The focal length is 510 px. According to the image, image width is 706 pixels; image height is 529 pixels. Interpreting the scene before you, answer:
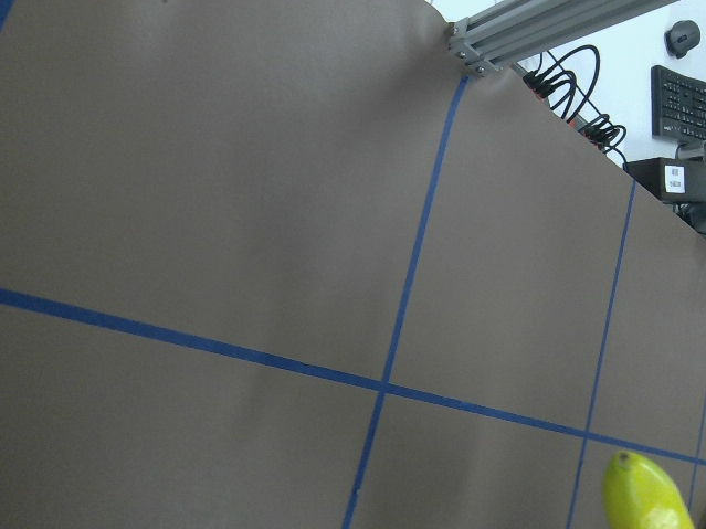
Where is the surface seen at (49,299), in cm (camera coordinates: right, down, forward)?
(-20.6, 2.4, 34.7)

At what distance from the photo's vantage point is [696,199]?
0.996 m

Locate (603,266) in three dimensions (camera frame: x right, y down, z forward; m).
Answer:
(0.383, 0.003, 0.783)

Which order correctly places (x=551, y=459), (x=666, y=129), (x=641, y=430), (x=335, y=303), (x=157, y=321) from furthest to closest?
(x=666, y=129) → (x=641, y=430) → (x=551, y=459) → (x=335, y=303) → (x=157, y=321)

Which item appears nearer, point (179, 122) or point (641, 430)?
point (179, 122)

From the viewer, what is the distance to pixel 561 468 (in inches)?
28.87

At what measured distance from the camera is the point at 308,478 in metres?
0.476

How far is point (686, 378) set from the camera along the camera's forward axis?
3.255 ft

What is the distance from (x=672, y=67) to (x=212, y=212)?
3.808 ft

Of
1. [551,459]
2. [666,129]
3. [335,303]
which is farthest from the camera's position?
[666,129]

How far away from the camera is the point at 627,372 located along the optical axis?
2.761 feet

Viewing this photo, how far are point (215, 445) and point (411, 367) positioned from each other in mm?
221

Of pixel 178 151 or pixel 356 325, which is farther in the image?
pixel 356 325

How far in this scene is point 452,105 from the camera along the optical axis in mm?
575

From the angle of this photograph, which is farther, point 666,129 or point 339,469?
point 666,129

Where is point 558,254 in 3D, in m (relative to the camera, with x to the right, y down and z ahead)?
(0.284, -0.014, 0.709)

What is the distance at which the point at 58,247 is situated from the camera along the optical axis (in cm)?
34.9

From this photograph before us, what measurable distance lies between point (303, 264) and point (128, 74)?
0.669 feet

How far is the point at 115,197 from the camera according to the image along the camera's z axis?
36.9 centimetres

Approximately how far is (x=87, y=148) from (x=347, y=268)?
24.2 cm

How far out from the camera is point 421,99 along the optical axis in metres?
0.546

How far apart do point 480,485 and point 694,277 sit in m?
0.676

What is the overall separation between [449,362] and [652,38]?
92.8 centimetres
